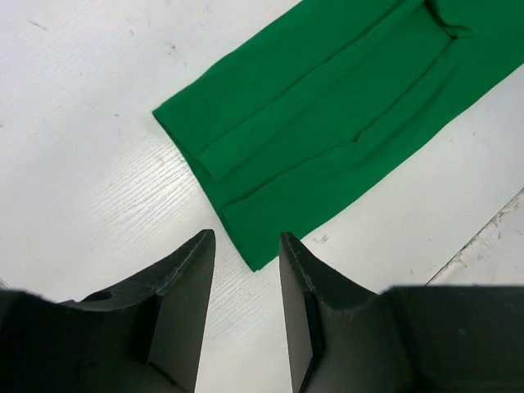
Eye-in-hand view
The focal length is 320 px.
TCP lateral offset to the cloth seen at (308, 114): 0.062 metres right
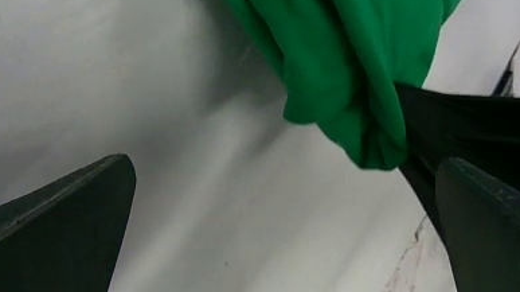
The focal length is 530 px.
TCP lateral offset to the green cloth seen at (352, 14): 0.023 metres right
